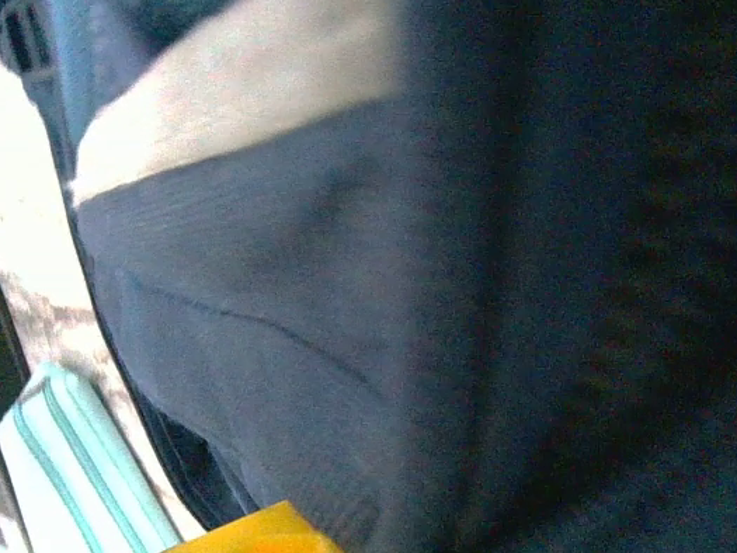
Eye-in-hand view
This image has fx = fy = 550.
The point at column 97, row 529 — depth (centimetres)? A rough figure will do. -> 35 cm.
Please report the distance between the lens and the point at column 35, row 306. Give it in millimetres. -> 403 mm.
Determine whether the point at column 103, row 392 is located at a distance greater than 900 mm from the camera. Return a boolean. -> False
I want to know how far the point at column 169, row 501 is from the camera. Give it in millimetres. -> 366 mm.
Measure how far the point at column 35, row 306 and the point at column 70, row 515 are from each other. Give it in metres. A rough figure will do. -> 0.15 m.
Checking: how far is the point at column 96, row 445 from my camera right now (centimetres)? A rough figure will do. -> 36 cm.
